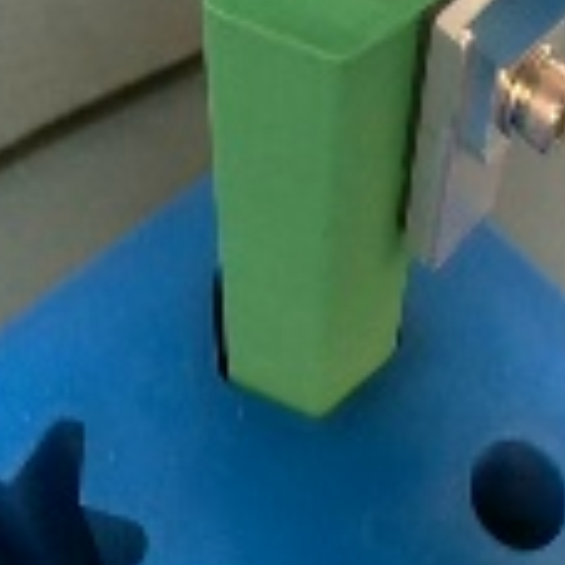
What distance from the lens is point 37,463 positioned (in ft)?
0.53

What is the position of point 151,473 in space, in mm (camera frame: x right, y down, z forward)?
(-26, 28, 155)

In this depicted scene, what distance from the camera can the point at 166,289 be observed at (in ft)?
0.59

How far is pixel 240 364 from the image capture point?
161 mm

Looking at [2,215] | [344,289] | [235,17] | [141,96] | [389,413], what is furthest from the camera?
[141,96]

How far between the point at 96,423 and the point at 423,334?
7.1 centimetres

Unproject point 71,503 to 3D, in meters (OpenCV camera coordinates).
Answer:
(-0.047, 0.037, 0.174)

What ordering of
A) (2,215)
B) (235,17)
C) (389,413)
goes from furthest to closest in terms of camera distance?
(2,215), (389,413), (235,17)

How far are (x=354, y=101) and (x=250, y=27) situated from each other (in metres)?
0.02

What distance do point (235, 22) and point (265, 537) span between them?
2.91 inches

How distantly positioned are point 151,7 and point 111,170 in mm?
50

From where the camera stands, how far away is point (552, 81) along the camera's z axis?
0.348 ft

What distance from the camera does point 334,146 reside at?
0.12 meters

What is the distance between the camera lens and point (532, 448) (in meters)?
0.15

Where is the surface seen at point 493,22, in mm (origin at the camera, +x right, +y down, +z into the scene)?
(29, -27, 107)

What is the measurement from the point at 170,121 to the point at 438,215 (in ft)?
0.58

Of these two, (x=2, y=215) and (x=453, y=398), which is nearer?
(x=453, y=398)

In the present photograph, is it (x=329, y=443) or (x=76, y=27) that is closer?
(x=329, y=443)

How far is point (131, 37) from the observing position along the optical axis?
0.937ft

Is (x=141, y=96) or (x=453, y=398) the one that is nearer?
(x=453, y=398)

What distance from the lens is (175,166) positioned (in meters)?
0.27

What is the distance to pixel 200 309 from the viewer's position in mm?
179

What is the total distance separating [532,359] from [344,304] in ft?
0.16
